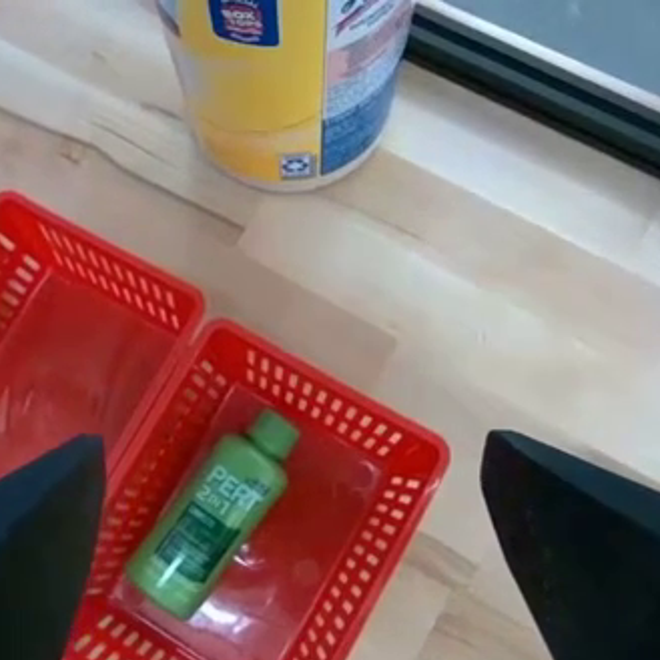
**Tell me if the green bottle would slide into a 5 centimeters opening without touching the sides. (Y/N)**
Y

**How long do you think the green bottle is? Tell me briefly.**
Roughly 9.9 centimeters at its longest.

